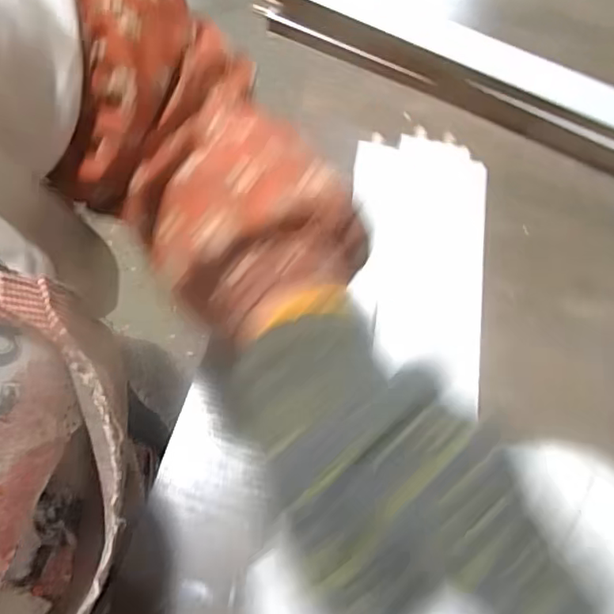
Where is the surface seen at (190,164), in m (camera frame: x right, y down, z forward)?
(-0.047, -0.059, 0.222)

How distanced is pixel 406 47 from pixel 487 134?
4.12 inches

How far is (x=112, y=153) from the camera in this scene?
232 millimetres

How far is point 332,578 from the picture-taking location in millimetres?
173

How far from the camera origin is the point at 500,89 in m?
0.452

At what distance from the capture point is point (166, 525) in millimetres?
330

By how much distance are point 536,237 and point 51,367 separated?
0.366 meters

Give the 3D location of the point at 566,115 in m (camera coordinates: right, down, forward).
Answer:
(0.218, -0.162, 0.446)

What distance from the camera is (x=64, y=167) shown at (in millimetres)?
244

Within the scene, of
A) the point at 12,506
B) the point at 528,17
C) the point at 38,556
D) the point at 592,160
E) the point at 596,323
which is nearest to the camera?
the point at 12,506

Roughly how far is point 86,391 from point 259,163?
116 millimetres

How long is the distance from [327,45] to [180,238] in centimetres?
35.9

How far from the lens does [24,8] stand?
18.6cm

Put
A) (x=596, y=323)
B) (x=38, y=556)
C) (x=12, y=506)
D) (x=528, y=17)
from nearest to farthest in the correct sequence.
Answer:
1. (x=12, y=506)
2. (x=38, y=556)
3. (x=596, y=323)
4. (x=528, y=17)

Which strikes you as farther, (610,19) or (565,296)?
(610,19)

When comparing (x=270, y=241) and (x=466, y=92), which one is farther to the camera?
(x=466, y=92)

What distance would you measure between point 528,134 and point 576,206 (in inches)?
3.04

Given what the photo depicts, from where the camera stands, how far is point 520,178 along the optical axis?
0.451 metres

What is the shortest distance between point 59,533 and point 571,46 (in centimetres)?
60.9

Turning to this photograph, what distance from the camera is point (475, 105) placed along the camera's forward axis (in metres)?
0.475

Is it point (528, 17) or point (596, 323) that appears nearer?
point (596, 323)

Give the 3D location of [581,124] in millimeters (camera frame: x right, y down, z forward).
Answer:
(231, -154, 446)

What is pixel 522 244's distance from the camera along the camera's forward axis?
1.417ft
